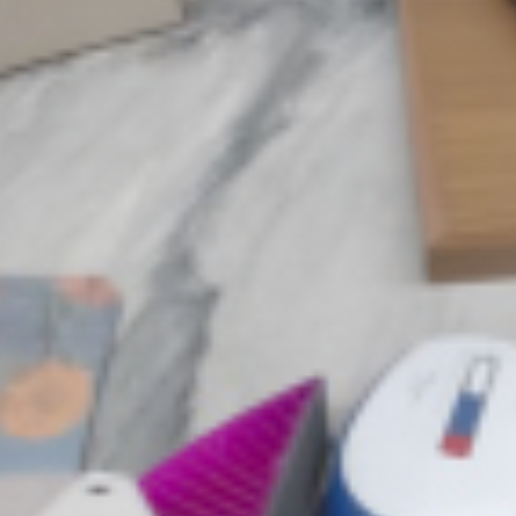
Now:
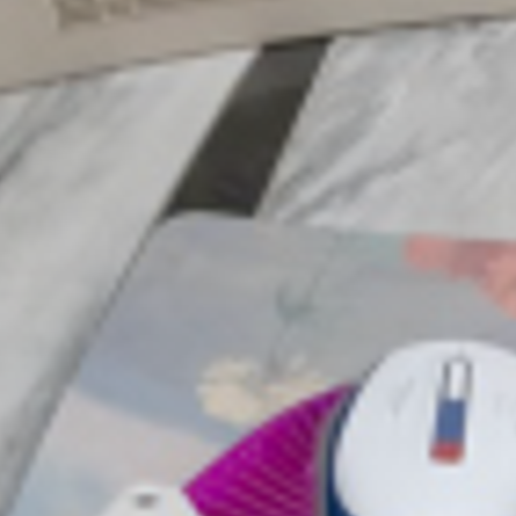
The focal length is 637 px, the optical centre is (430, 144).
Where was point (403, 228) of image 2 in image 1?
out of view
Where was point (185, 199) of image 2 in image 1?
out of view
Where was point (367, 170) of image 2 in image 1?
out of view
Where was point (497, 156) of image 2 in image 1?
out of view
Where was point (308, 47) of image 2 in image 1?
out of view
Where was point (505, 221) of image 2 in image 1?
out of view
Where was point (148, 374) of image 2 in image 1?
out of view
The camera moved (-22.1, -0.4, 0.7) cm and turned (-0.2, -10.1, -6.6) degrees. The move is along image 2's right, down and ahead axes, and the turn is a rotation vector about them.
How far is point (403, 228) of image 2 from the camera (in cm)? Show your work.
Same point in image 1: out of view, so can't triangulate
Depth by eye ~ 27.6 cm
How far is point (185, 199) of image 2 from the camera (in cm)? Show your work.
Same point in image 1: out of view, so can't triangulate
Depth by eye ~ 29.2 cm
